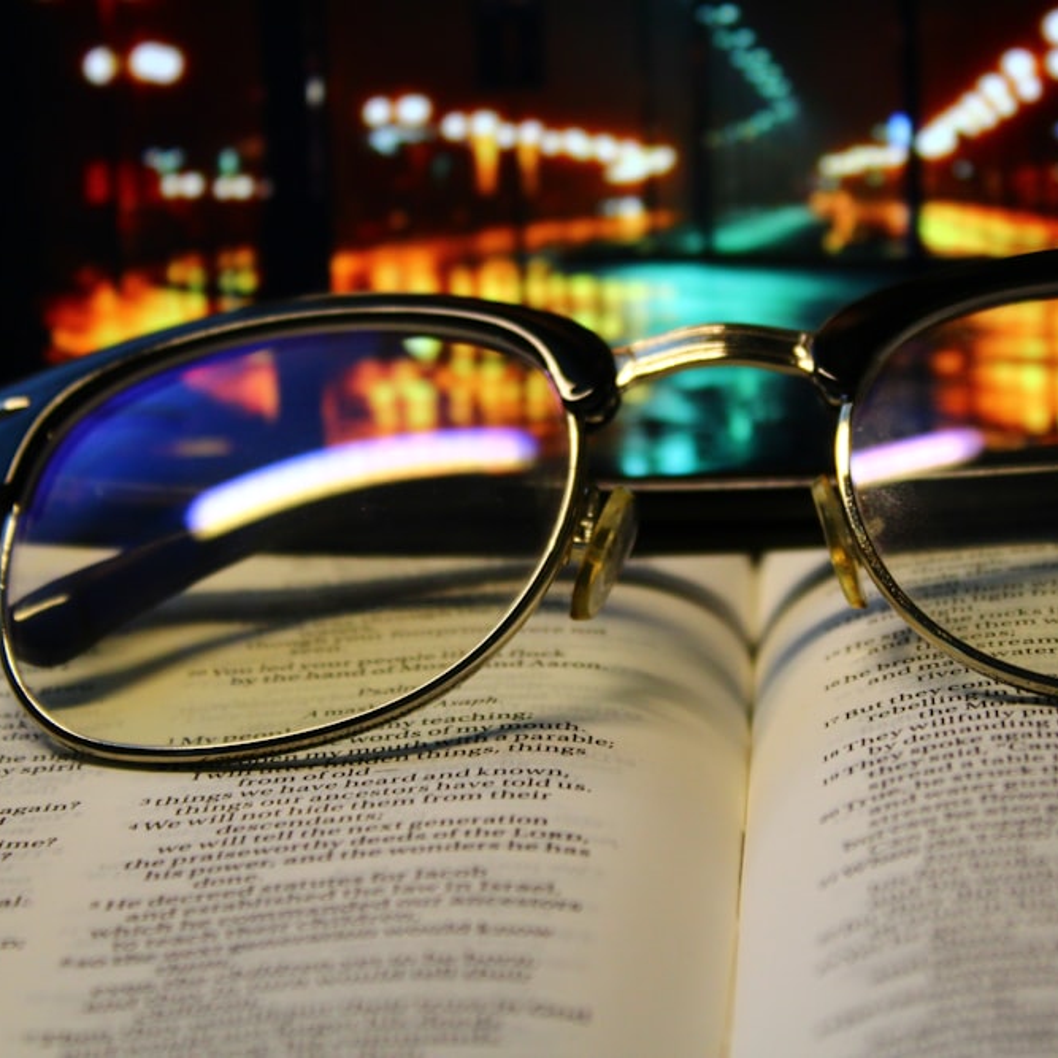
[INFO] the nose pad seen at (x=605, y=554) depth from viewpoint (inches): 6.3
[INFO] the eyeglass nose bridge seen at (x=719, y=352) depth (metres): 0.167
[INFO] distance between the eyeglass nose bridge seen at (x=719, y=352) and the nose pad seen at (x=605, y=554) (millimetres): 20
